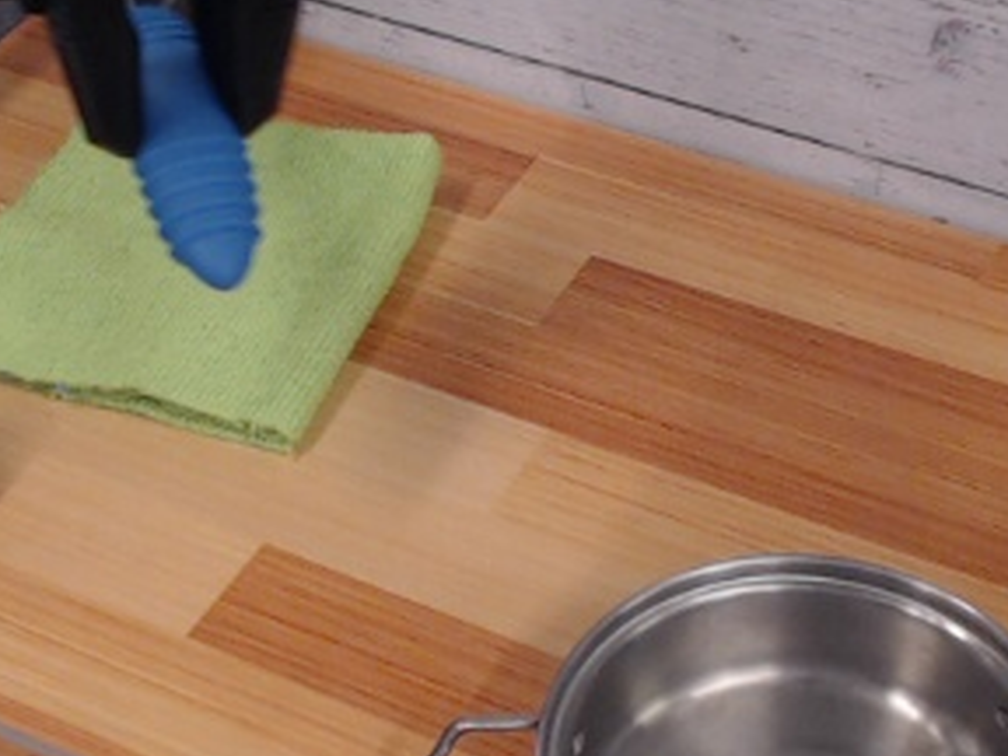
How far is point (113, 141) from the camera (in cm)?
44.2
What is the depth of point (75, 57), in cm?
42.1
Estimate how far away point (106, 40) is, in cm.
42.1
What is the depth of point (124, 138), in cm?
44.3
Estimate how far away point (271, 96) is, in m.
0.45
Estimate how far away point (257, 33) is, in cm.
43.3
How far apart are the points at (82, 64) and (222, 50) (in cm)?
4.3
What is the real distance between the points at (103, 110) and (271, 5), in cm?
4.1
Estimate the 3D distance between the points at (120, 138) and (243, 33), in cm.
3.4
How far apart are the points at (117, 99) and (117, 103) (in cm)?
0.1
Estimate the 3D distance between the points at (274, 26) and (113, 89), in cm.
3.5
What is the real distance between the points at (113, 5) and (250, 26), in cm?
2.9
